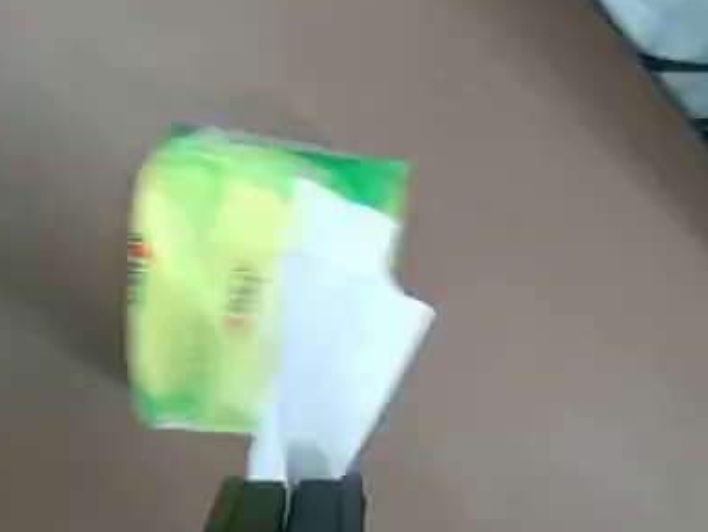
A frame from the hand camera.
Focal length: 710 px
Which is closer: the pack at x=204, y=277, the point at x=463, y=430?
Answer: pack at x=204, y=277
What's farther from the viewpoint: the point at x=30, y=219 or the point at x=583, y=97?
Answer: point at x=583, y=97
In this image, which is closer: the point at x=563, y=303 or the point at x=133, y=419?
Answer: point at x=133, y=419
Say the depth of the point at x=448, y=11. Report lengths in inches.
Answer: 14.4
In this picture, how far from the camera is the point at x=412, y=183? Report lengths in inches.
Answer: 14.7
